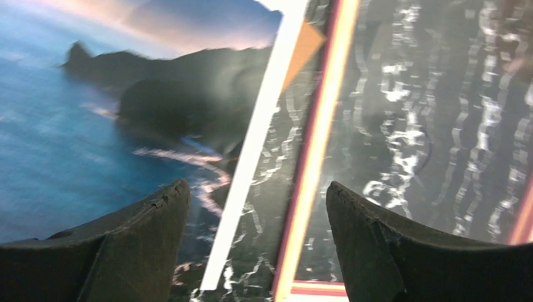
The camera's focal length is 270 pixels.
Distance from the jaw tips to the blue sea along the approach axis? Around 7.2 cm forward.
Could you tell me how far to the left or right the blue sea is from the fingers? Estimate: 17.7 cm to the left.
